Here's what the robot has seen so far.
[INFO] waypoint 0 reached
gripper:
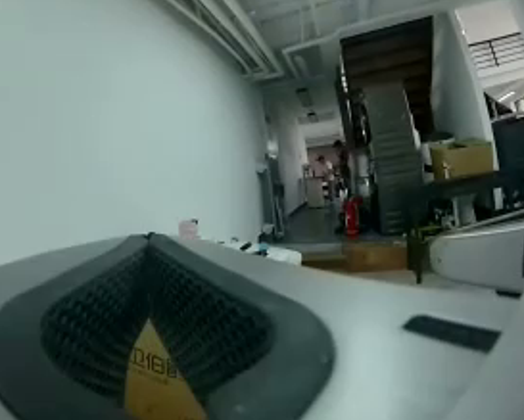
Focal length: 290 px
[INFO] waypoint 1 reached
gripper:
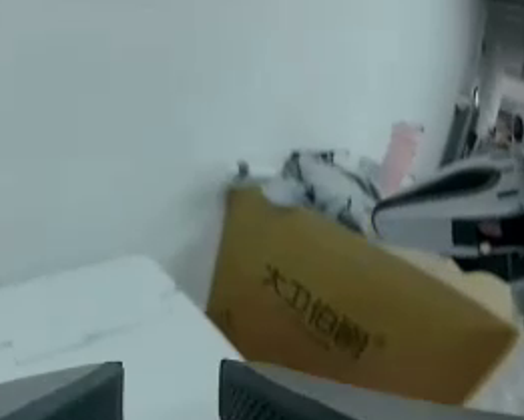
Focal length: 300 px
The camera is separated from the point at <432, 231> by 0.19 metres.
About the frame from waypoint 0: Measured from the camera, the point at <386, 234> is 3.65 metres away.
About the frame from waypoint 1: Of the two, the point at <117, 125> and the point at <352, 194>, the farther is the point at <352, 194>.
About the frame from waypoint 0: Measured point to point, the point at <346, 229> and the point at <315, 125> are 1.74 metres apart.
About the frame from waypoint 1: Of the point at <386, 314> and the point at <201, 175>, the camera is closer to the point at <386, 314>.
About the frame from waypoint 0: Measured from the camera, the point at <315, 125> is 4.73 metres away.
